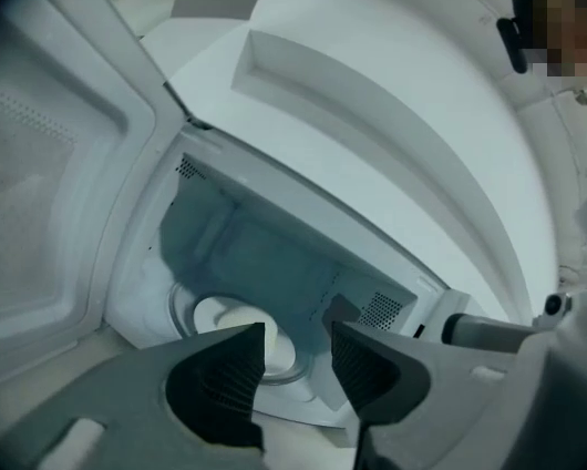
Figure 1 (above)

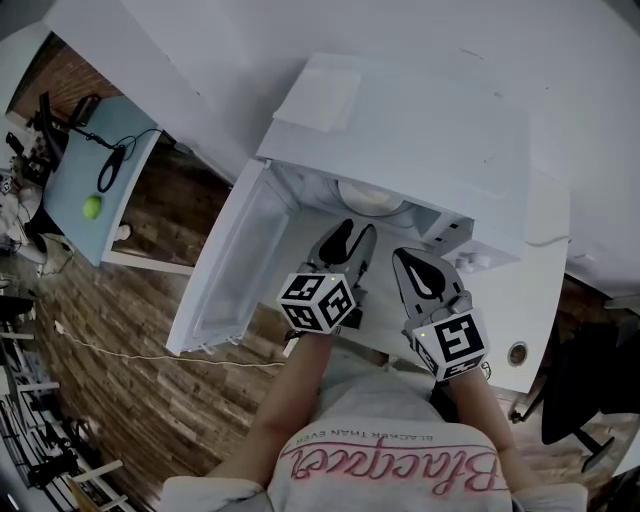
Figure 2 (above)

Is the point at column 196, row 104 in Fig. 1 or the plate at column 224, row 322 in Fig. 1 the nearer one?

The plate at column 224, row 322 in Fig. 1.

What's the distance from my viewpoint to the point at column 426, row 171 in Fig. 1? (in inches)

Around 21.1 in.

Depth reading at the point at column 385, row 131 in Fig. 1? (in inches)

Around 20.0 in.

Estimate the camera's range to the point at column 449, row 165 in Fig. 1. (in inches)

Around 17.3 in.

